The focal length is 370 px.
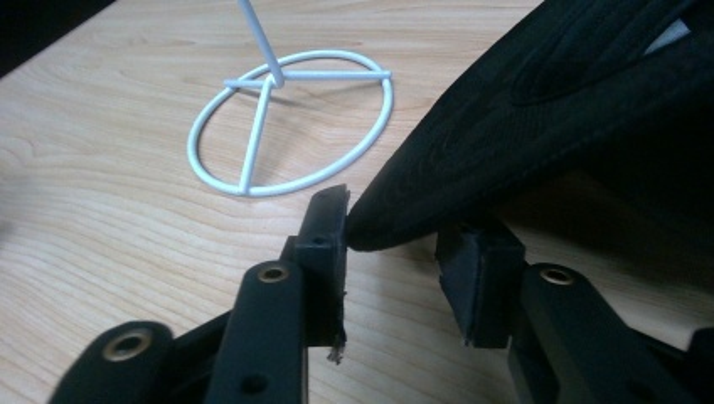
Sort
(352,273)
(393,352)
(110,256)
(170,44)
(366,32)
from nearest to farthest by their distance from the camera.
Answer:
(393,352)
(352,273)
(110,256)
(366,32)
(170,44)

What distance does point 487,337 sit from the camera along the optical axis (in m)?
0.08

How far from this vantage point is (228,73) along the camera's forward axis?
0.30 metres

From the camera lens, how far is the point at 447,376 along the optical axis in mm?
128

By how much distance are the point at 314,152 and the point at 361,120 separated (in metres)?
0.04

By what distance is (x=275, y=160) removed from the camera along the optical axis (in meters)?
0.22

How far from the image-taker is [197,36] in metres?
0.36

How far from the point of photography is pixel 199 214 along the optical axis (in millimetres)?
205

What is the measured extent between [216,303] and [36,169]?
220 mm

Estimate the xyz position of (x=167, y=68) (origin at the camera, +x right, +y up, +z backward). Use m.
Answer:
(-0.171, 0.121, -0.329)

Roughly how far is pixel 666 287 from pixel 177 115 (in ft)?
0.99

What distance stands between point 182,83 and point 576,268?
1.015 ft

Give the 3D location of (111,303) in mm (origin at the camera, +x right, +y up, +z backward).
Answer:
(-121, -51, -180)

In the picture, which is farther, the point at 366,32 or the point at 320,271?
the point at 366,32

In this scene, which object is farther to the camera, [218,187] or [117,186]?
[117,186]

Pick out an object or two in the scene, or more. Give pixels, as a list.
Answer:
- brim (438, 180)

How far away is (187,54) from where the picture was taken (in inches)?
13.29

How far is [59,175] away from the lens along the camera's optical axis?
0.860 ft
